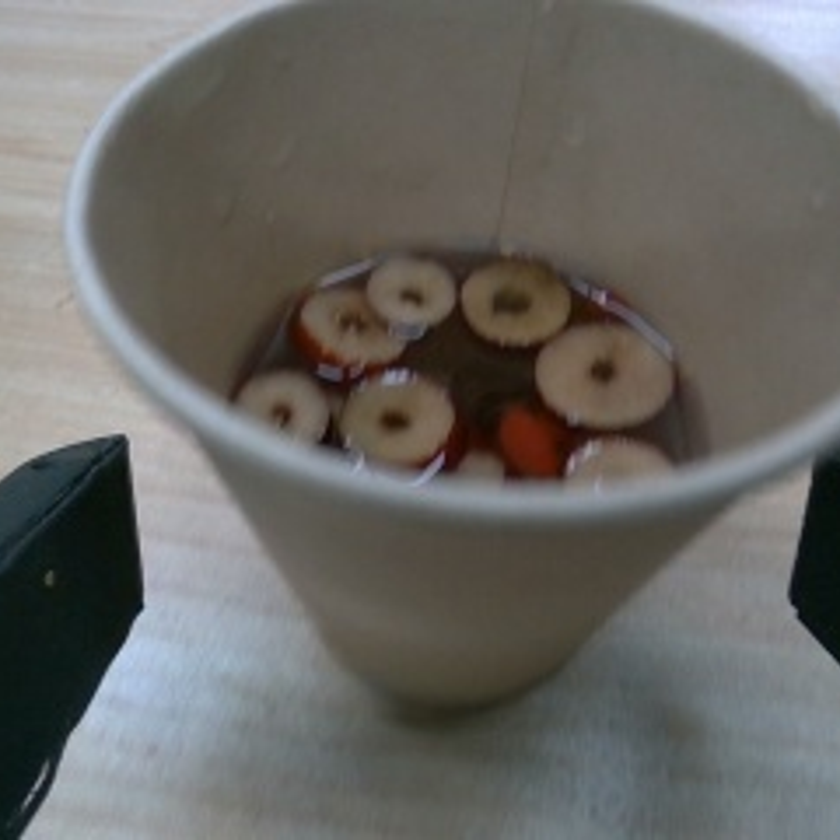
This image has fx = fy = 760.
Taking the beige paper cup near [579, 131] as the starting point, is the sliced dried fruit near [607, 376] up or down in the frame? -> down
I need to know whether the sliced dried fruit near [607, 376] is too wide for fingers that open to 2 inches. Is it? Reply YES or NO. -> NO
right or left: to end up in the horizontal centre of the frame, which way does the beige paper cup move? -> left
